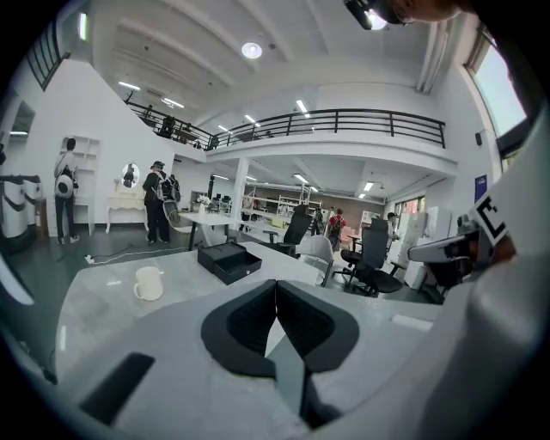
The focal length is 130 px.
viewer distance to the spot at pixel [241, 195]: 3.942 m
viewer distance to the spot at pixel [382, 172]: 3.153 m
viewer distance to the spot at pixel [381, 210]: 5.451 m
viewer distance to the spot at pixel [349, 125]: 2.475 m
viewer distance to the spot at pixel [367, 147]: 2.089 m
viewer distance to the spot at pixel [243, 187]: 3.983 m
